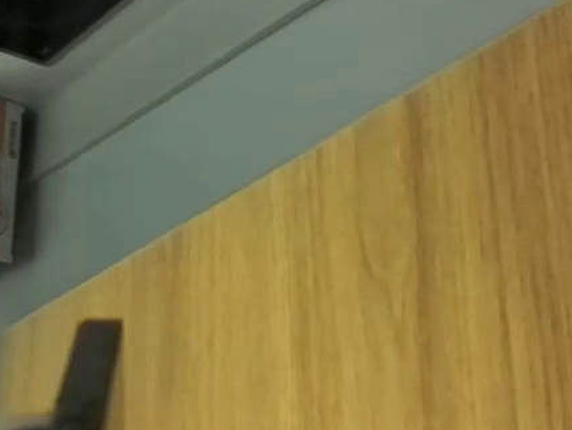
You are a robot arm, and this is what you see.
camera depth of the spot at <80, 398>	130 millimeters
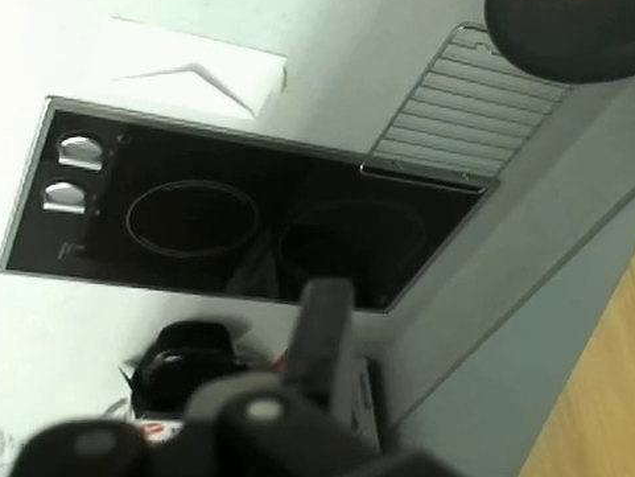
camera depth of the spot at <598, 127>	1058 millimeters
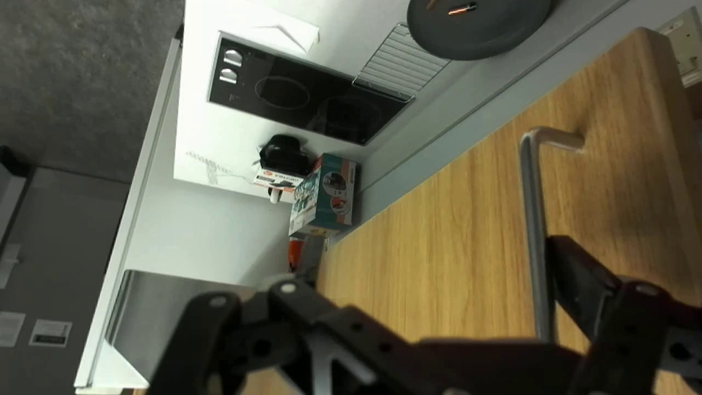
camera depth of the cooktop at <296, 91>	1089 millimeters
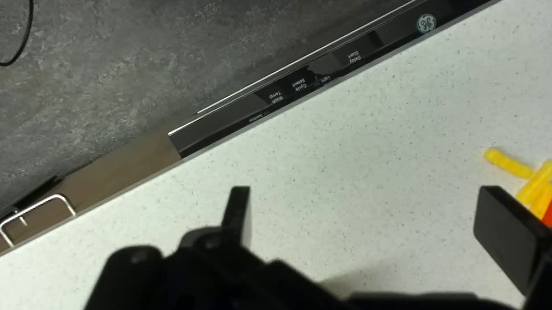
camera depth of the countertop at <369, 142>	427 millimeters
